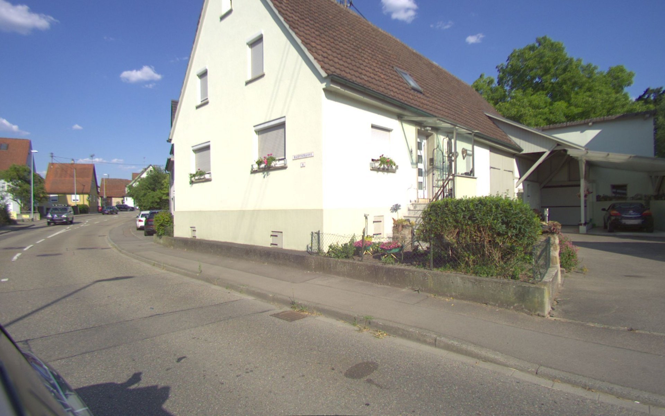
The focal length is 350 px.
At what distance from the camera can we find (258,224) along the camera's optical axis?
974 centimetres

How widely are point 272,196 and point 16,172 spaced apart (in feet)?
188

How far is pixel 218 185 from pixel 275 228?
3479 millimetres

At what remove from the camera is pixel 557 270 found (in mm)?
5845

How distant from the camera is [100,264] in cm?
1431

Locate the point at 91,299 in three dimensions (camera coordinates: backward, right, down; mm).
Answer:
(-7701, -5252, 2006)

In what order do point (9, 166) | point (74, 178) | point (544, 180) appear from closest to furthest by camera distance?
point (544, 180), point (9, 166), point (74, 178)

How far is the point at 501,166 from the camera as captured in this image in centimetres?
1667

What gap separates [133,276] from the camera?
11294 mm

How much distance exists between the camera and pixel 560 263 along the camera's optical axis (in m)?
5.81

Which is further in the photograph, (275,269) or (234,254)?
(234,254)

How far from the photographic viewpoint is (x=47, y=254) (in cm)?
1903

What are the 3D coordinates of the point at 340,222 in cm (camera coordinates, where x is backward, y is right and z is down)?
(-840, 33, 38)

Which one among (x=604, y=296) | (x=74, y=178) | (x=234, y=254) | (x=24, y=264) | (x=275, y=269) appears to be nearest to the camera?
(x=604, y=296)

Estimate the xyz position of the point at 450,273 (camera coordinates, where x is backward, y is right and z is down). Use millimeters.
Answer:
(-5676, 2026, 1053)

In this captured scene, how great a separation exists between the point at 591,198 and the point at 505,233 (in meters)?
16.8

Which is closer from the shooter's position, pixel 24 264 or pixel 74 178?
pixel 24 264

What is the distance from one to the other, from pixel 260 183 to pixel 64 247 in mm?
20822

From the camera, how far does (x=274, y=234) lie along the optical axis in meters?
9.25

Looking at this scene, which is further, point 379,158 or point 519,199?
point 519,199

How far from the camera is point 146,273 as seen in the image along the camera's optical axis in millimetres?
10825

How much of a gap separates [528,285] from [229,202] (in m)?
8.46

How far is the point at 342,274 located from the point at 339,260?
100cm
